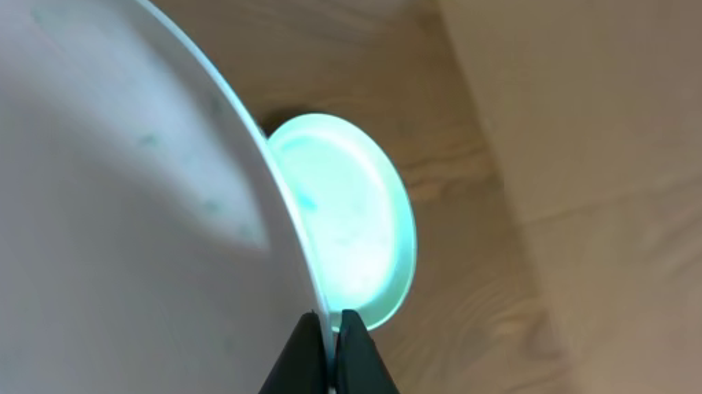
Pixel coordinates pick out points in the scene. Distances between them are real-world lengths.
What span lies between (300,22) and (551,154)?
0.38m

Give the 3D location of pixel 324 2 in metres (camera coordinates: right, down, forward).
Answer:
(-0.031, -0.225, 0.507)

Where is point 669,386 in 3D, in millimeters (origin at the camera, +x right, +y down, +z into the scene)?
(378, 225, 556)

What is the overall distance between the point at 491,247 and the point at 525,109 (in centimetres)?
20.8

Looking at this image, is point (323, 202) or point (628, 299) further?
point (628, 299)

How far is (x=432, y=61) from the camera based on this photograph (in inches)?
24.88

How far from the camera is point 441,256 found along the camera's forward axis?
50.3cm

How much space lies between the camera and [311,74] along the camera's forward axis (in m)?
0.45

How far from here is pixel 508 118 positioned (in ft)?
2.14

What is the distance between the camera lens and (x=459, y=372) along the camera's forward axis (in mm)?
461

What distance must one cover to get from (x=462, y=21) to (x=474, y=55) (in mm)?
60

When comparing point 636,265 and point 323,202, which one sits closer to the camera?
point 323,202

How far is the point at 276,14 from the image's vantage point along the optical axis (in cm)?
44.5

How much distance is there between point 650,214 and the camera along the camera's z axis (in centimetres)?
55.4

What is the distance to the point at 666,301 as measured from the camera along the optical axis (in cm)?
55.0

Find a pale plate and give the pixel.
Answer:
(69, 188)

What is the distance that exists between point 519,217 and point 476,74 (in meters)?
0.22
